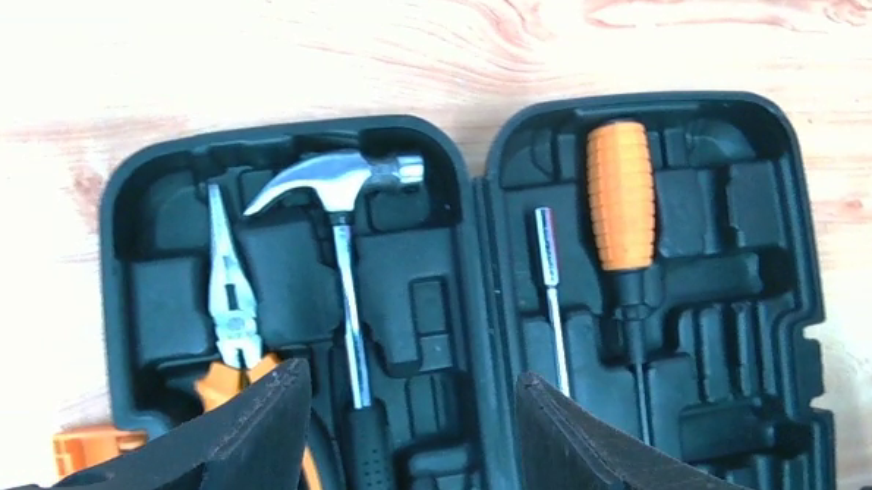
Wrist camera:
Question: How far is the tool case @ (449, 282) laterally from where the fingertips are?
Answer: Right: 1.4 centimeters.

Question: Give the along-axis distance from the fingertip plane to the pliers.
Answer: 6.4 centimeters.

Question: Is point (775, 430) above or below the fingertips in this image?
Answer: Below.

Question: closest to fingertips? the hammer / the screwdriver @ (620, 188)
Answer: The hammer.

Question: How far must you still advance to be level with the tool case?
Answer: 7.8 centimeters.

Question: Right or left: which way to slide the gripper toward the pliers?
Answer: Left.

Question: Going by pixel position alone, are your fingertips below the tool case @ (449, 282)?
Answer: Yes.

